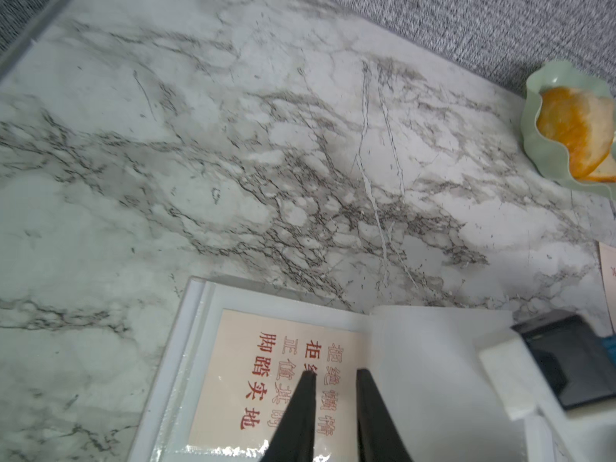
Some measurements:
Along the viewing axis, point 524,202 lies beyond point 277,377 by 5.1 inches.
